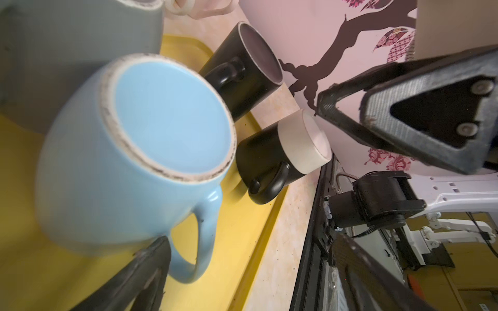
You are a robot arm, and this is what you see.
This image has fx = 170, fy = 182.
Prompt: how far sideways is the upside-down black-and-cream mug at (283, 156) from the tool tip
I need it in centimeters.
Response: right 3.7

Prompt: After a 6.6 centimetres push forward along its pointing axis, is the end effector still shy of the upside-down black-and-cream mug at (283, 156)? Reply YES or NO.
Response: YES

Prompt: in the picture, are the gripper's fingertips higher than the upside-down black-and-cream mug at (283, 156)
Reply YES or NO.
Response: NO

